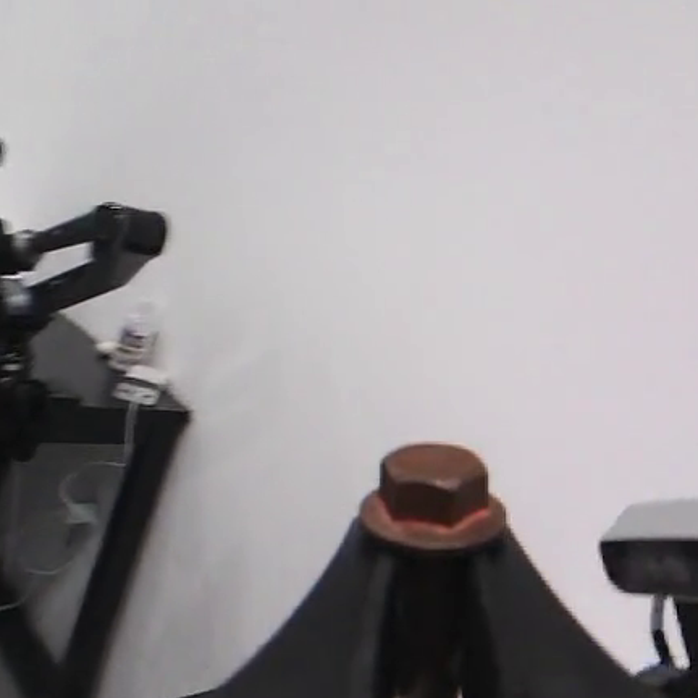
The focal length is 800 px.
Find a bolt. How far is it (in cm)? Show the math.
Position in the image: (433, 483)
Endpoints: (380, 485), (487, 485)
Size in the image = 487 - 380 = 107 px
Actual size: about 1.4 cm
Distance = focal length * actual size / size in the image = 800 * 1.4 / 107 = 10.5 cm
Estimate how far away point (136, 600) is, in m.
1.50
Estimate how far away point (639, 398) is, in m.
0.81
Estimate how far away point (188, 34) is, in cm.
144.0
